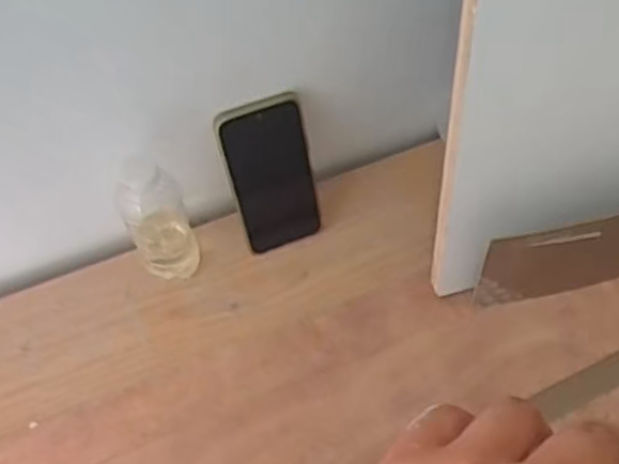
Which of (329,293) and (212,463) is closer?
(212,463)

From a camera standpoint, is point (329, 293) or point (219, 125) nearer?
point (219, 125)

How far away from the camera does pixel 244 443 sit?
2.162 ft

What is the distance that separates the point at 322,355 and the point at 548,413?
0.707ft

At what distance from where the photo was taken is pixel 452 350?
2.245ft

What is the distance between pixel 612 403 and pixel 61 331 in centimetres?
52.5

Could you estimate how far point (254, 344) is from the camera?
696 mm

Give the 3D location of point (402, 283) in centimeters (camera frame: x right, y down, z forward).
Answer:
(9.2, 5.1, 71.5)

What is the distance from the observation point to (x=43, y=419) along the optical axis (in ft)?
2.152

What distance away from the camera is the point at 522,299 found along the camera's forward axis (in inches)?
27.70

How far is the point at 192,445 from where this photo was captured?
2.150ft

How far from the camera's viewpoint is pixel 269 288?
723 millimetres

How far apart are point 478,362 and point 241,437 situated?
23.0 centimetres

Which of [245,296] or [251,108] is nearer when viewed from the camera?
[251,108]

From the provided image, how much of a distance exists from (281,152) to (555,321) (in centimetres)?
30.7

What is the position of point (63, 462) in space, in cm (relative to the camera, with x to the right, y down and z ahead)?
(-21.6, 20.3, 64.0)

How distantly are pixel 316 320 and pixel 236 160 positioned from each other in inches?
6.90

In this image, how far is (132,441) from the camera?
65.2 centimetres

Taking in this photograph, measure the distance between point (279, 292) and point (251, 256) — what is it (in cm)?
4.8

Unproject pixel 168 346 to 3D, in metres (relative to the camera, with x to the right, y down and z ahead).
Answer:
(-0.135, 0.110, 0.693)

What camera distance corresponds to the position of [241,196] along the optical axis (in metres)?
0.679
